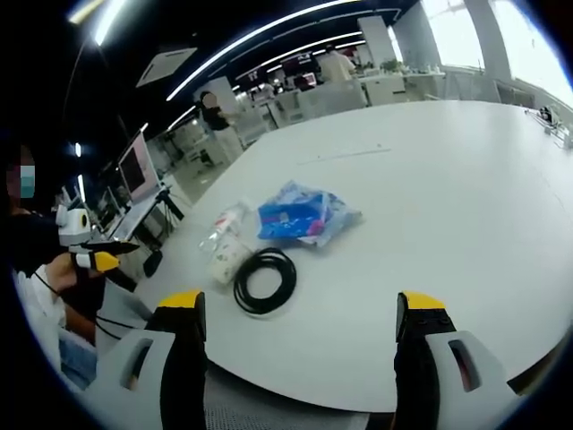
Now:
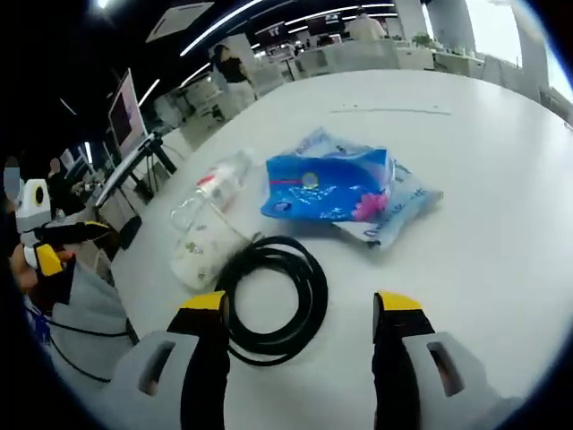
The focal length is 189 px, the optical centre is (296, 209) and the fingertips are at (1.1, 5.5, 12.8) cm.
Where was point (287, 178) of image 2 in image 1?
[271, 217]
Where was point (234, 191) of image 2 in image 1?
[238, 227]
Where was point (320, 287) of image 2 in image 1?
[292, 272]
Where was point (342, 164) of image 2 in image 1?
[301, 206]
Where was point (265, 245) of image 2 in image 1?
[262, 254]
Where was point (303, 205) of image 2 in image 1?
[281, 231]
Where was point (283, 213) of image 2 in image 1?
[269, 236]
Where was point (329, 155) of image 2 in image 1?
[295, 200]
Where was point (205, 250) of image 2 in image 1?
[229, 258]
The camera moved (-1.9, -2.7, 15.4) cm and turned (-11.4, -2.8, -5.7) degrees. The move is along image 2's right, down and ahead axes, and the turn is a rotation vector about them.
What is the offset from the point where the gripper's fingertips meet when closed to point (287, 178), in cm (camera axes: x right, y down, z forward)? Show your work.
In image 1: (271, 217)
Lens distortion: small
With the camera's turn undone = (271, 217) rotated by (11.4, 2.8, 5.7) degrees = (281, 177)
Shift in x = 281 - 287 = -6 px, too small to triangulate
Depth ≈ 19.9 cm
Right of the camera = (x - centre x) · depth / focal length = (287 - 296) · 19.9 / 189 = -0.9 cm
Down from the camera = (y - centre y) · depth / focal length = (178 - 209) · 19.9 / 189 = -3.3 cm
Offset = (right, down, depth) - fingertips = (-0.9, -3.3, 19.9) - (1.1, 5.5, 12.8) = (-2.0, -8.8, 7.1) cm
Would the fingertips close on that exact spot? no
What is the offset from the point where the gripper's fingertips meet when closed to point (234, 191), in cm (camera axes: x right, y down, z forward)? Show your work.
In image 1: (238, 227)
Lens distortion: small
With the camera's turn undone = (238, 227) rotated by (11.4, 2.8, 5.7) degrees = (248, 184)
Shift in x = 248 - 234 = 14 px
Pixels from centre = 248 - 296 = -48 px
Depth = (focal length · move right - pixels from centre · move ahead) / shift = (189 · (-1.9) - (-48) · 15.4) / 14 = (-359.1 - (-739.2)) / 14 = 380.1 / 14 = 27.2 cm
Right of the camera ≈ -9.3 cm
Down from the camera ≈ -2.7 cm
Offset = (right, down, depth) - fingertips = (-9.3, -2.7, 27.2) - (1.1, 5.5, 12.8) = (-10.4, -8.2, 14.4) cm
Would the fingertips close on that exact spot? no
